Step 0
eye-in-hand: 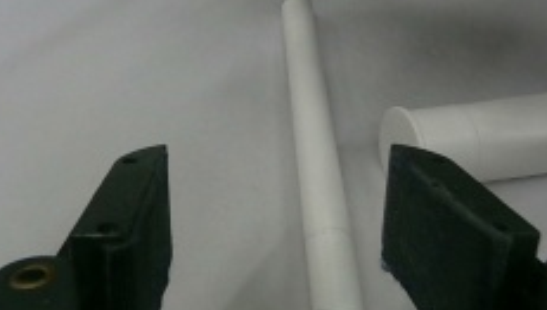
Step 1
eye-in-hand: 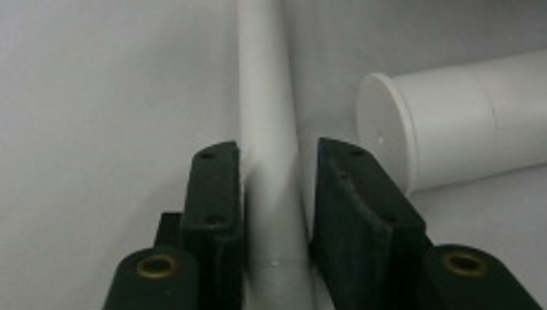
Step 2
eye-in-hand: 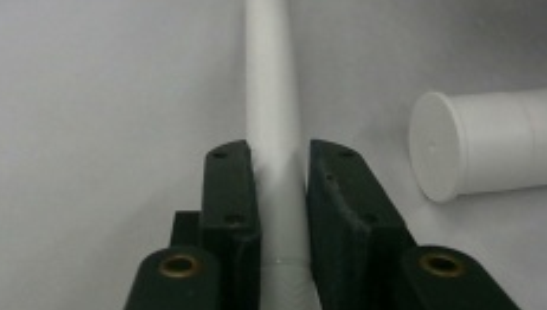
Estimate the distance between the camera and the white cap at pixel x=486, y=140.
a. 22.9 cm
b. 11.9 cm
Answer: b
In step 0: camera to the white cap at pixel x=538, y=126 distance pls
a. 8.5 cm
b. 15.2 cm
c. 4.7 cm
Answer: b
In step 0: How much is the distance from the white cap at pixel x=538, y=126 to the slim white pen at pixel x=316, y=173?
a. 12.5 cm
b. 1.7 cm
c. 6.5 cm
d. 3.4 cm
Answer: c
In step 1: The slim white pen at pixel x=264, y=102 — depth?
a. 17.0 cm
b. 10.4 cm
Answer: b
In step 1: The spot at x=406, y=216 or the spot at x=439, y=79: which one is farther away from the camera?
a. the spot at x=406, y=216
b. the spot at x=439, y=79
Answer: b
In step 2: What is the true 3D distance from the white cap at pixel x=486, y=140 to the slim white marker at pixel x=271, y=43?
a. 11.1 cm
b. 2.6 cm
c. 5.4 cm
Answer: c
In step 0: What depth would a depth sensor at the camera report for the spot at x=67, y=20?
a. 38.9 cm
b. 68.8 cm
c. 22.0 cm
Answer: c
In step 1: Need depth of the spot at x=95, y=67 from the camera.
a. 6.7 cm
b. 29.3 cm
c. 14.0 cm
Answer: c
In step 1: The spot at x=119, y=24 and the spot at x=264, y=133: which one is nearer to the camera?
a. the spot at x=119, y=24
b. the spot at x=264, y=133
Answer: b
